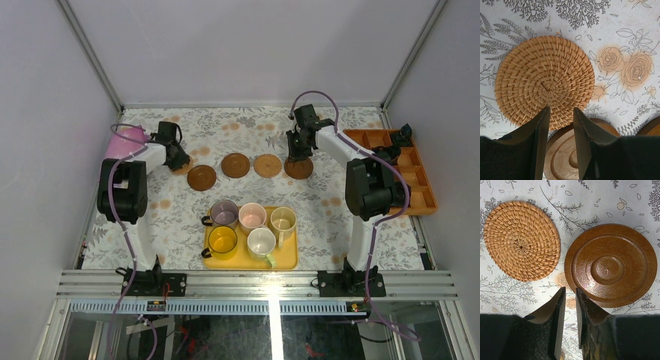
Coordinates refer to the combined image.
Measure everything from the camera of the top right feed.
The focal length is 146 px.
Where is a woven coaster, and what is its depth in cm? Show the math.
Pixel: (544, 82)
Opposite edges: (496, 75), (593, 89)
Apparent span = sqrt((593 - 496)**2 + (89 - 75)**2) = 98 px
Actual span ~ 9.5 cm
Distance from the camera = focal length * actual span / apparent span = 146 * 9.5 / 98 = 14.2 cm
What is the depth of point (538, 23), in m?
0.124
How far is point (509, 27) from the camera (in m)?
0.119
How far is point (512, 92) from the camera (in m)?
0.133
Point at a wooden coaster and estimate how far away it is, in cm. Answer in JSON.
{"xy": [564, 155], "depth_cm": 17.9}
